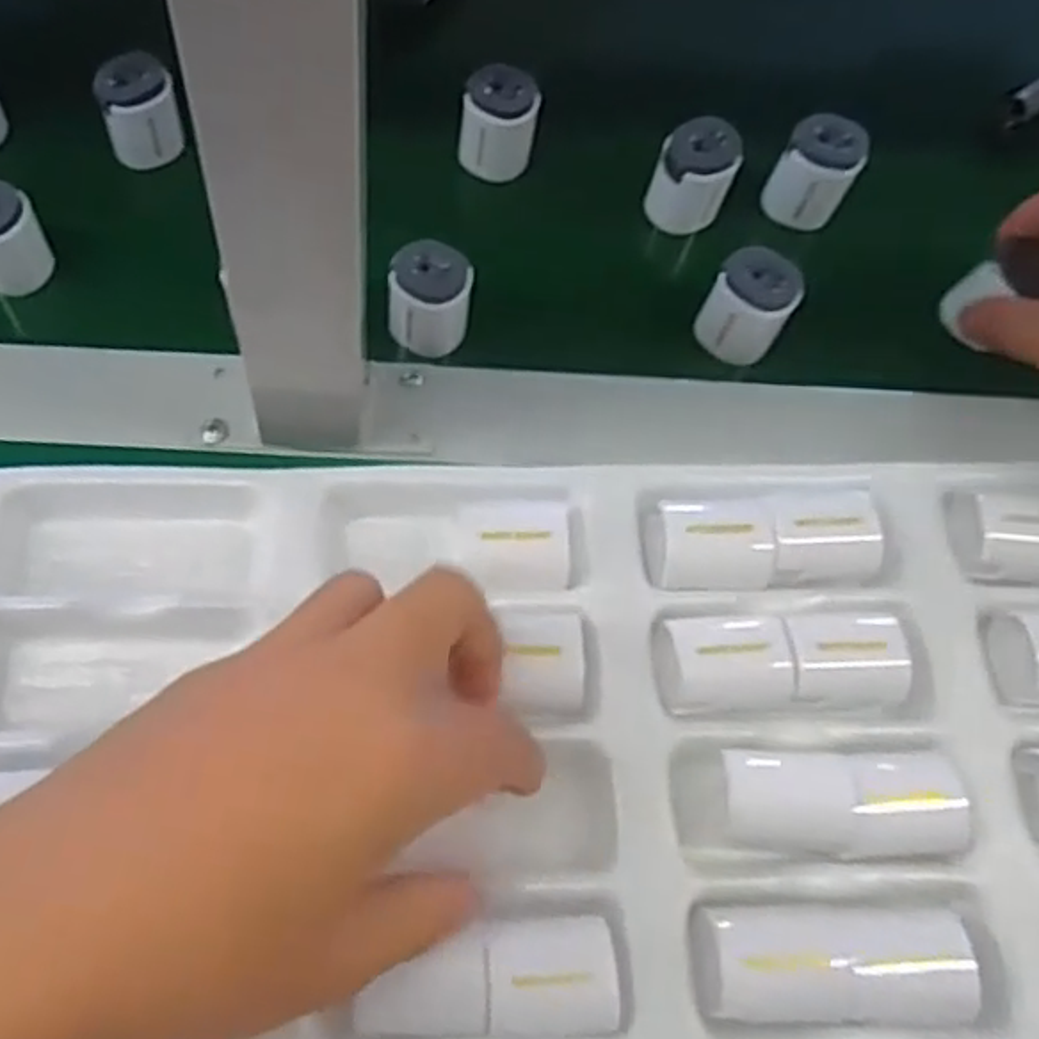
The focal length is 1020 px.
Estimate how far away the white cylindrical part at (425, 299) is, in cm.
39.2
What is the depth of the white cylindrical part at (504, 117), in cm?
43.7
